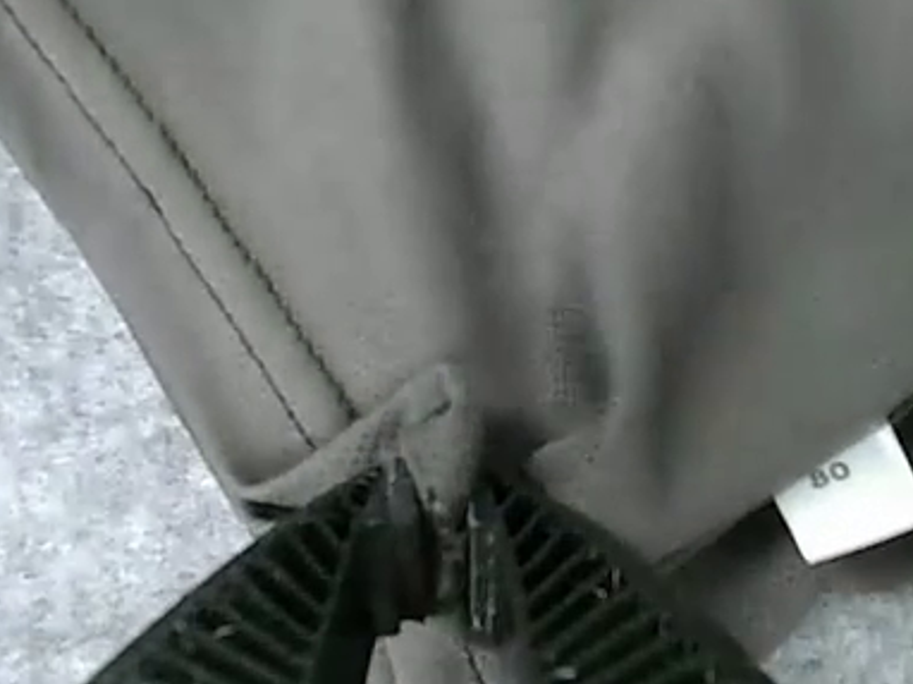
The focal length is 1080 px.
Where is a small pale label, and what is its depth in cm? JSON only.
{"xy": [861, 498], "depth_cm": 13.0}
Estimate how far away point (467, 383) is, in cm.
13.6
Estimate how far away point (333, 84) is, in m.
0.137
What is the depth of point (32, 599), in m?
0.152
